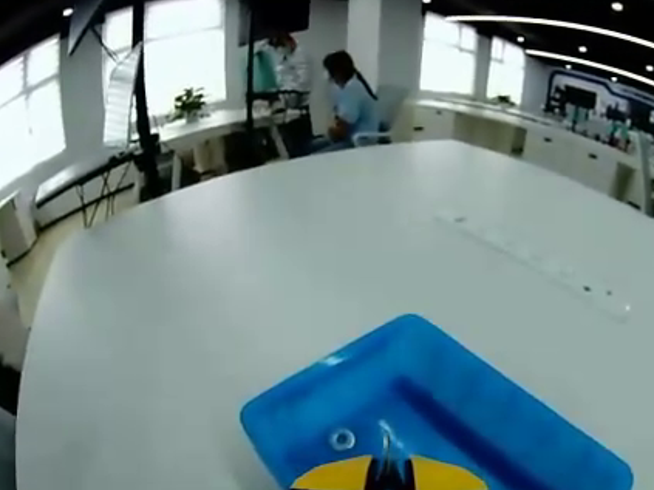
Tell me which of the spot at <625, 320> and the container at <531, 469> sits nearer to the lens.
I'd say the container at <531, 469>.
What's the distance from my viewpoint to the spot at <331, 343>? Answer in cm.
The depth is 24.9 centimeters.
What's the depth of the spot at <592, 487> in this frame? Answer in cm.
It's about 8.7 centimeters away.
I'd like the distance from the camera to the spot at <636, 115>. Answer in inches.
Approximately 113.1 inches.
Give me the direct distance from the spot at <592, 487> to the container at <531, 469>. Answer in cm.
My estimate is 4.1 centimeters.
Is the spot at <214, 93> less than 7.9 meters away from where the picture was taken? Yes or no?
Yes
